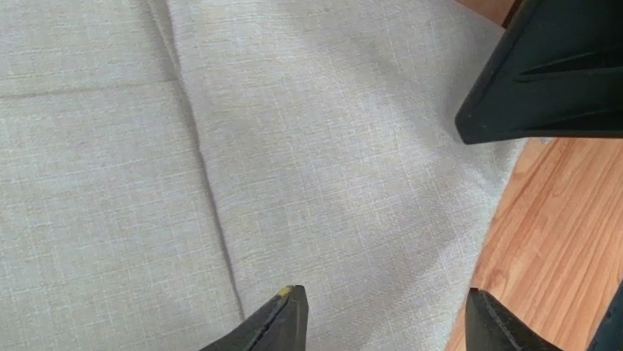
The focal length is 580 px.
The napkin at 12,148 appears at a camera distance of 0.21 meters.
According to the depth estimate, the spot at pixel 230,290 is 0.21 meters from the camera.
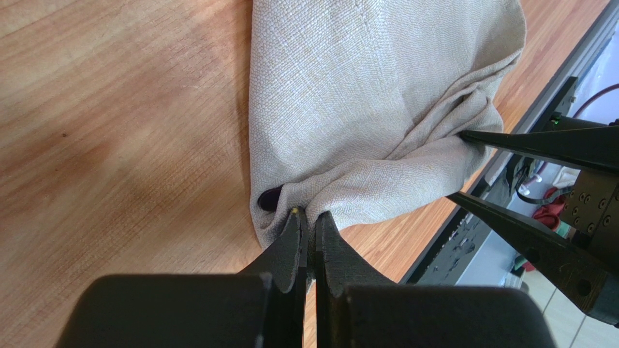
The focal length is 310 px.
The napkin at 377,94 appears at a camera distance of 0.17 meters.
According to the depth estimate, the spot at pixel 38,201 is 0.09 meters from the camera.
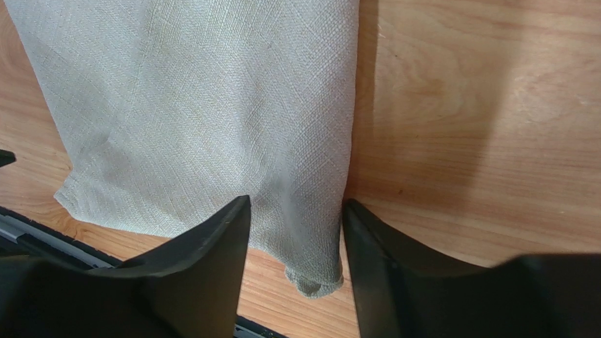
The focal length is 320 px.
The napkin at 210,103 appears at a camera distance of 0.16 meters.
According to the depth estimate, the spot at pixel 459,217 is 0.13 meters from the camera.
